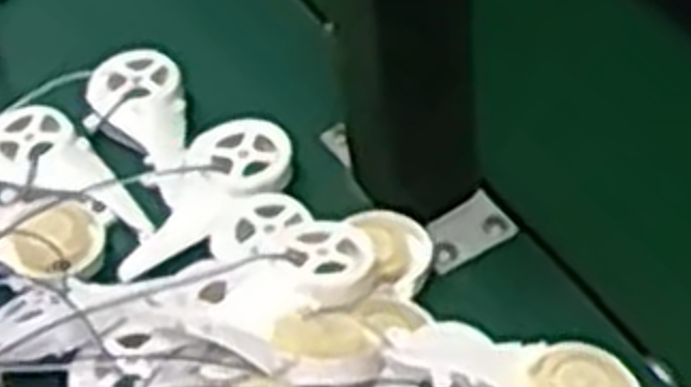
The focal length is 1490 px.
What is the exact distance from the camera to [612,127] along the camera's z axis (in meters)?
0.856

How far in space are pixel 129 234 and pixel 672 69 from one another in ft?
1.178

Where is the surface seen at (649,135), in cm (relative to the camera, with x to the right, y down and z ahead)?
(17.5, -3.3, 85.6)

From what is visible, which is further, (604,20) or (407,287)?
(604,20)

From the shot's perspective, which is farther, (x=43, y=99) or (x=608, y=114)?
(x=608, y=114)

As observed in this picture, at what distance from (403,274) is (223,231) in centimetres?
7.9

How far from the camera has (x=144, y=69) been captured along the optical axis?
68.6 centimetres

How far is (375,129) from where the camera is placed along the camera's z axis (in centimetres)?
61.6

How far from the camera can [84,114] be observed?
2.220ft

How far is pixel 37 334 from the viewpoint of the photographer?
56.6 centimetres

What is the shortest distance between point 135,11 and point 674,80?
0.313 m

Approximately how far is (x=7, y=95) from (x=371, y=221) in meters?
0.189

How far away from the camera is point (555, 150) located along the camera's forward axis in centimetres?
86.0

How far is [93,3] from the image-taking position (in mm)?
750

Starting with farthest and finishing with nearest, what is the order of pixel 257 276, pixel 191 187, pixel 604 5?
pixel 604 5
pixel 191 187
pixel 257 276

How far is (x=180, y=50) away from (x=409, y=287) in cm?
19.2

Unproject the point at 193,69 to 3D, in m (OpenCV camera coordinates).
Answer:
(-0.072, -0.059, 0.704)

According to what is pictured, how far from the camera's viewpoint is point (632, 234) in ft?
2.843

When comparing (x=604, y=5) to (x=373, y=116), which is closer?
(x=373, y=116)

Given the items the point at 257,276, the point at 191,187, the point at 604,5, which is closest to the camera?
the point at 257,276

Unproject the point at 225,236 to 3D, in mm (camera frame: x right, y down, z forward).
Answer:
(-50, 18, 622)

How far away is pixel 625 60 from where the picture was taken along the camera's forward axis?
842 mm

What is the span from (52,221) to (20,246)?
0.033m
